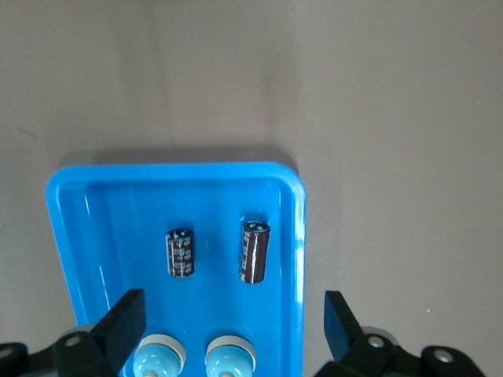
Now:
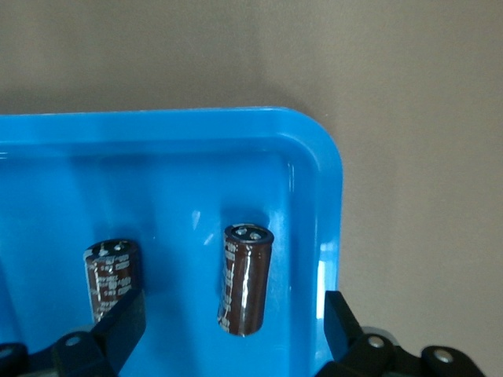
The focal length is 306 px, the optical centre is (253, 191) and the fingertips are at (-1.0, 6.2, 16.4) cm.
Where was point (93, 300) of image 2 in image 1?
[170, 261]
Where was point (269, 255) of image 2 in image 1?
[267, 239]
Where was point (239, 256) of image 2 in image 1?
[251, 239]
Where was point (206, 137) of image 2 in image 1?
[233, 178]
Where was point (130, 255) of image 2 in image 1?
[191, 238]
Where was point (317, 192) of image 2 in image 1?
[292, 207]
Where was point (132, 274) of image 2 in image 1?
[191, 248]
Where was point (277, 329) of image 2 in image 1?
[273, 283]
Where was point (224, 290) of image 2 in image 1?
[242, 257]
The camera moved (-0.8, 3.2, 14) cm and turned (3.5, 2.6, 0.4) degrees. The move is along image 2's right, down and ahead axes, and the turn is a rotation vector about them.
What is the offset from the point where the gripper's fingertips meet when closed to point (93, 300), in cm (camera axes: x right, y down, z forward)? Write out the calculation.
In image 1: (170, 261)
Lens distortion: small
Without the rotation = (170, 261) rotated by (-3.5, -2.6, -0.4) degrees = (154, 283)
Shift in x = 154 - 93 = 61 px
Pixels from centre = 154 - 253 = -99 px
Depth = (focal length · move right - pixels from centre · move ahead) / shift = (306 · (-0.8) - (-99) · 14) / 61 = (-244.8 - (-1386)) / 61 = 1141.2 / 61 = 18.7 cm
Right of the camera = (x - centre x) · depth / focal length = (93 - 253) · 18.7 / 306 = -9.8 cm
Down from the camera = (y - centre y) · depth / focal length = (300 - 191) · 18.7 / 306 = 6.7 cm
Offset = (right, down, depth) - fingertips = (-9.8, 6.7, 18.7) - (-1.0, 6.2, 16.4) = (-8.8, 0.5, 2.3) cm
Between the fingers? no
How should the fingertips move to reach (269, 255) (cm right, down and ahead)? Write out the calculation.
In image 1: (267, 239)
Lens distortion: small
Without the rotation = (267, 239) rotated by (-3.5, -2.6, -0.4) degrees = (254, 258)
Shift in x = 254 - 269 = -15 px
Pixels from centre = 254 - 253 = 1 px
Depth = (focal length · move right - pixels from centre · move ahead) / shift = (306 · (-0.8) - 1 · 14) / (-15) = (-244.8 - 14) / (-15) = -258.8 / (-15) = 17.3 cm
Right of the camera = (x - centre x) · depth / focal length = (269 - 253) · 17.3 / 306 = 0.9 cm
Down from the camera = (y - centre y) · depth / focal length = (255 - 191) · 17.3 / 306 = 3.6 cm
Offset = (right, down, depth) - fingertips = (0.9, 3.6, 17.3) - (-1.0, 6.2, 16.4) = (1.9, -2.6, 0.9) cm
Between the fingers? no
